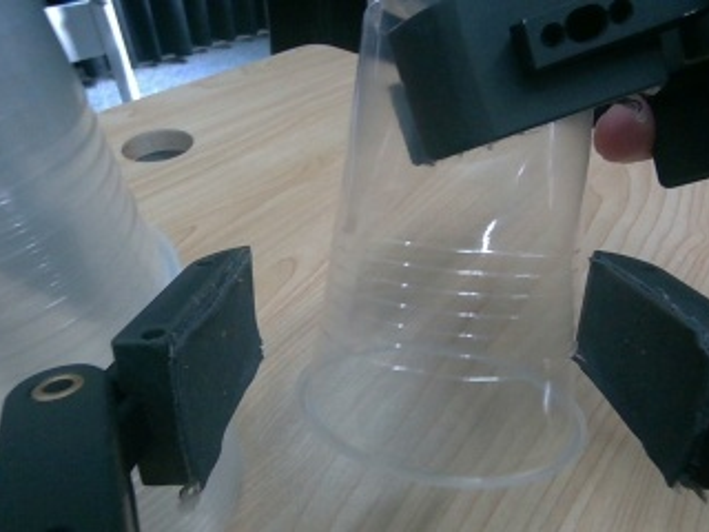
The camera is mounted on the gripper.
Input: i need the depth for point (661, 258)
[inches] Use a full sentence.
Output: From where the picture was taken, point (661, 258) is about 10.3 in away.
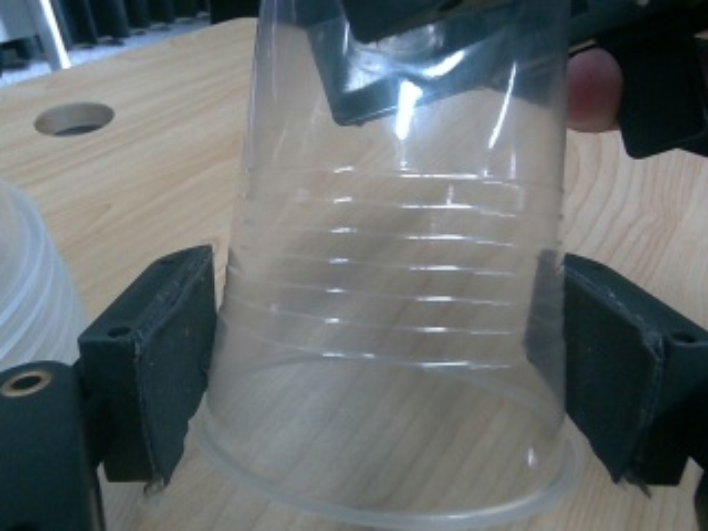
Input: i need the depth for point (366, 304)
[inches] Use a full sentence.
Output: From where the picture was taken, point (366, 304) is about 2.8 in away.
